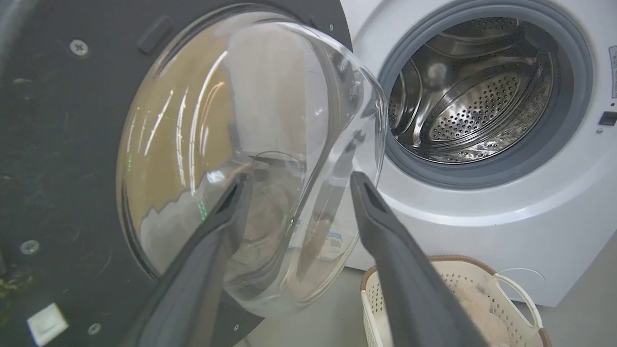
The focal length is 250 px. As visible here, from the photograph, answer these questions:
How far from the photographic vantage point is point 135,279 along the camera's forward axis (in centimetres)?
18.5

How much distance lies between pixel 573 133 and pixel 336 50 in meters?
0.48

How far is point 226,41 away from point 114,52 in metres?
0.07

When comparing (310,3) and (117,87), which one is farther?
(310,3)

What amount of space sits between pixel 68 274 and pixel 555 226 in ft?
2.36

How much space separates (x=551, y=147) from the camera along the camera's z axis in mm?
427

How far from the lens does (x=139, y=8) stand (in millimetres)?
143

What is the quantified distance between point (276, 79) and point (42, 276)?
0.19m

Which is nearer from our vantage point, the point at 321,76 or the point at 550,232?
the point at 321,76

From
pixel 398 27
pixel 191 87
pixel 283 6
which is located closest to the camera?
pixel 191 87

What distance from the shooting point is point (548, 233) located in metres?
0.49

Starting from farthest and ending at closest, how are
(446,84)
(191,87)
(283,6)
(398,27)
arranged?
(446,84), (398,27), (283,6), (191,87)

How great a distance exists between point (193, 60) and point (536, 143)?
1.900 ft

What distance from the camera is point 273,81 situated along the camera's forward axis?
0.19 meters

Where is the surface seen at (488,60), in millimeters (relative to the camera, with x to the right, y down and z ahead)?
(517, -325, 688)

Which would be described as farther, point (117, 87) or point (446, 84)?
point (446, 84)

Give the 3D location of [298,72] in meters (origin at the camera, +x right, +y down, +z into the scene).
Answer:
(-0.008, -0.080, 0.193)

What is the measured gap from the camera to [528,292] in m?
0.57

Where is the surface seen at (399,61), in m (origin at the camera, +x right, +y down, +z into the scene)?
(0.159, -0.197, 0.427)

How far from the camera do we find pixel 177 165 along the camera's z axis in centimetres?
17.3

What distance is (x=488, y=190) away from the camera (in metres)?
0.50

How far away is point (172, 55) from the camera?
0.545 ft

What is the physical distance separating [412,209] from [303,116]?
0.46 meters
